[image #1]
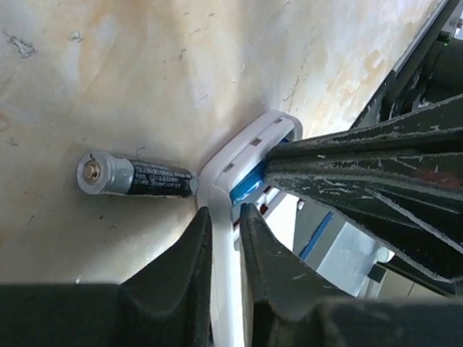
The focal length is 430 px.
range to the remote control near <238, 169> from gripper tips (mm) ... 16
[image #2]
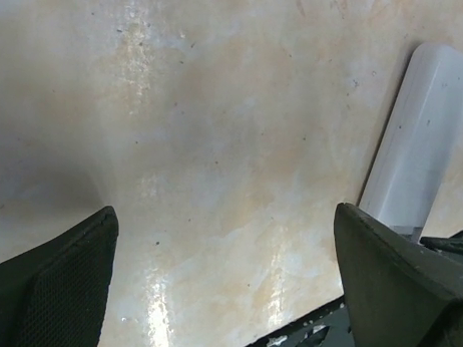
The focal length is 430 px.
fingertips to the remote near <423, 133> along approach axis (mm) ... 76
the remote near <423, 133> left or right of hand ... right
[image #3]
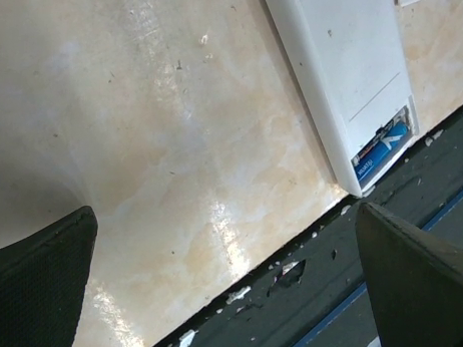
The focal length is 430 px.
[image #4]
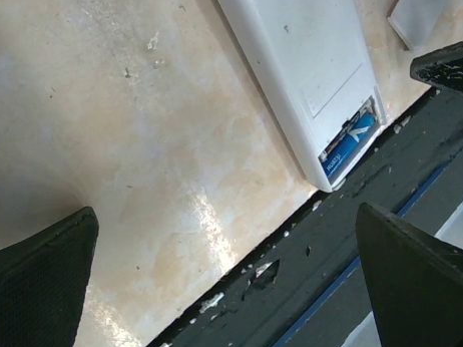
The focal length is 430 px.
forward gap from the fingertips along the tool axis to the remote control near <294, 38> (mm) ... 59
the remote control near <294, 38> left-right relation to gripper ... right
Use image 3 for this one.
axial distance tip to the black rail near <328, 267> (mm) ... 29
